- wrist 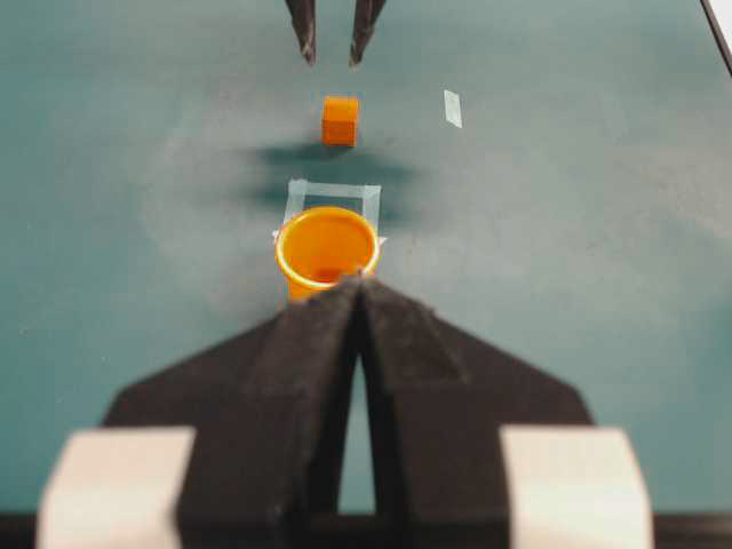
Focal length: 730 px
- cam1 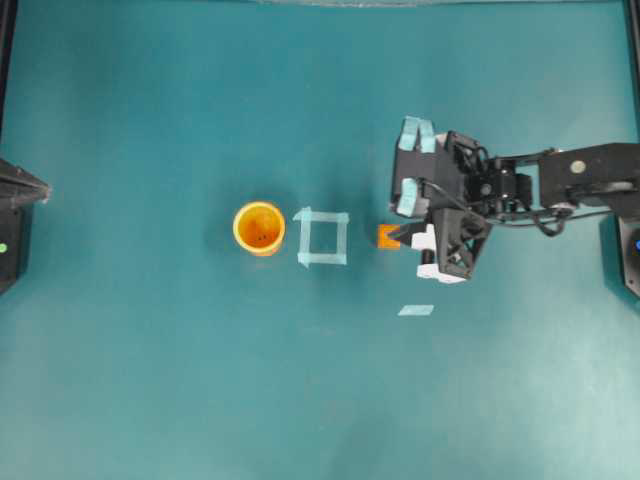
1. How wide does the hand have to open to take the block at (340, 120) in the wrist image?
About 2.8 centimetres
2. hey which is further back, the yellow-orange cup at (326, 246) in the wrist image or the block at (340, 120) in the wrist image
The block
